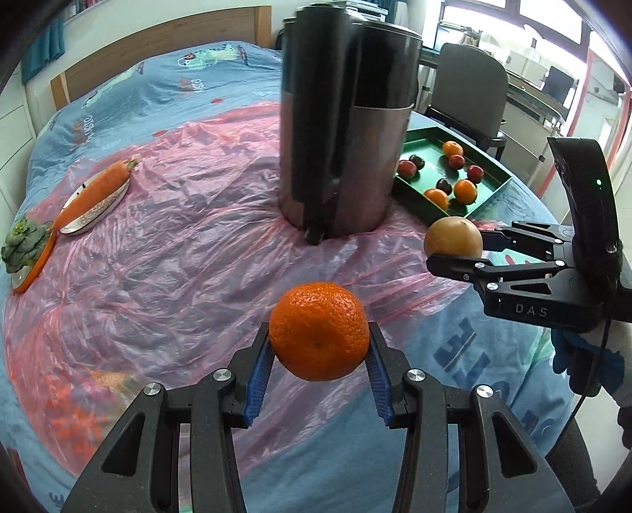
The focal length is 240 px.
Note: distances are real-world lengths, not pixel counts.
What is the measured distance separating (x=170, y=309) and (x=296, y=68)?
0.250 m

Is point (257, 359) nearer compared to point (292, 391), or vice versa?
point (257, 359)

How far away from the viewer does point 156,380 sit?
16.8 cm

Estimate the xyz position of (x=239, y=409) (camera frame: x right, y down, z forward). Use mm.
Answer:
(-24, 44, 63)

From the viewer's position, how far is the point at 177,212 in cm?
27.3

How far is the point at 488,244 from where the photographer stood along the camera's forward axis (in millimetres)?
172

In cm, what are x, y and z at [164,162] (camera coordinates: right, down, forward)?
(-28.3, -19.3, 35.5)

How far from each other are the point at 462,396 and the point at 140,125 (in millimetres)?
926

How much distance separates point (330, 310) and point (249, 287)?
0.496 feet

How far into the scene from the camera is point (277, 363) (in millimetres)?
189

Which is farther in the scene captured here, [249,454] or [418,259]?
[418,259]

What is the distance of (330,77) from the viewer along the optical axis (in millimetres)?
137

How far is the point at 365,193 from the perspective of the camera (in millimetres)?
243

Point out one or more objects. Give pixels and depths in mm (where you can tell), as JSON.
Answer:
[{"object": "leafy vegetable", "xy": [23, 241]}, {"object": "tall metal jug", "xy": [343, 130], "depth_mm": 175}, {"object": "green tray", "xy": [489, 189]}, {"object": "chair", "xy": [470, 90], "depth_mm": 763}, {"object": "plate", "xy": [104, 208]}, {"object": "orange mandarin", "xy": [319, 330], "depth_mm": 91}]

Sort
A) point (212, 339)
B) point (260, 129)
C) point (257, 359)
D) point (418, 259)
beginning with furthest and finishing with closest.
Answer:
point (260, 129) → point (418, 259) → point (212, 339) → point (257, 359)

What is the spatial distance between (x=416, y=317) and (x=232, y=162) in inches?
12.94

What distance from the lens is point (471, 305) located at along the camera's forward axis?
224 millimetres

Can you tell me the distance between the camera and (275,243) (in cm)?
26.0
